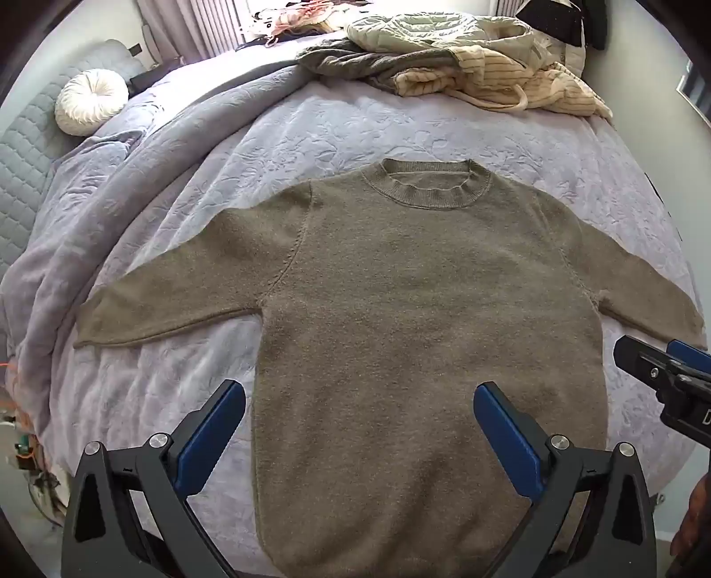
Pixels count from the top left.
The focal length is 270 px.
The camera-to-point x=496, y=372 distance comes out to 234mm.
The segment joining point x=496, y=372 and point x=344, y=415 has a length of 151mm.
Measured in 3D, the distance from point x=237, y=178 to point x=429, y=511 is 492mm.
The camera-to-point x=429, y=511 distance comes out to 182mm.
